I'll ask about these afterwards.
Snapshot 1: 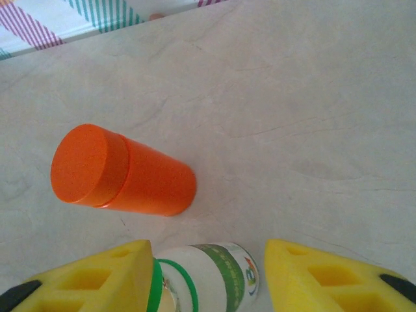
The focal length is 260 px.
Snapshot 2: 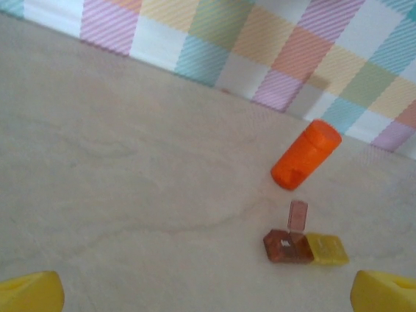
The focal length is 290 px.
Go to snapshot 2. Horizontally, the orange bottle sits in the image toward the right.
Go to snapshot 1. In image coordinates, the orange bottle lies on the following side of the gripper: left.
